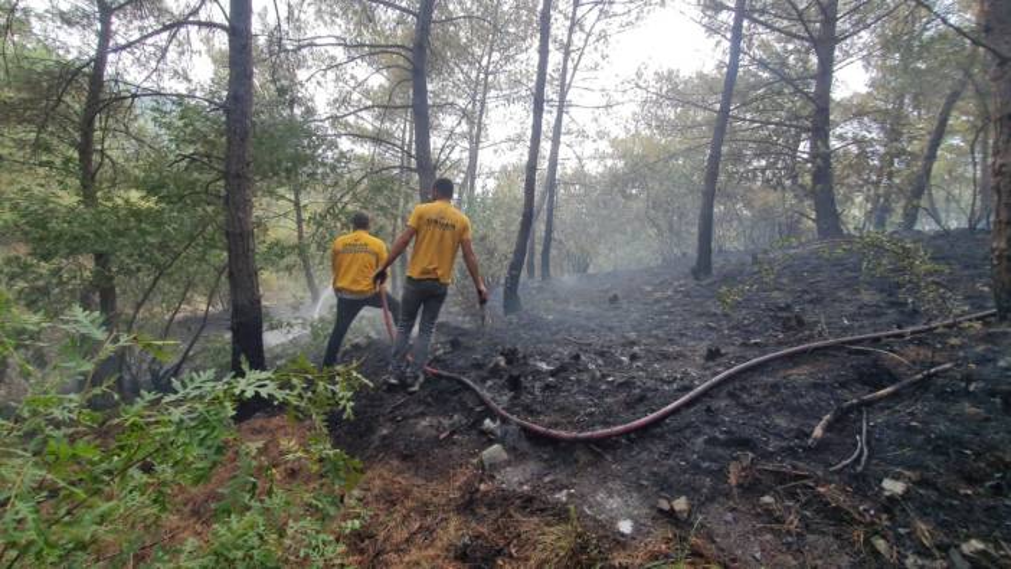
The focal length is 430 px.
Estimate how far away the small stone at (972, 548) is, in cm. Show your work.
Opposite edges: (960, 551), (985, 542)
Physical size ≈ 11.7 cm
Apparent size = √((985 - 960)² + (551 - 542)²) = 27 px
Distance = focal length · physical size / apparent size = 430 · 11.7 / 27 = 186.3 cm
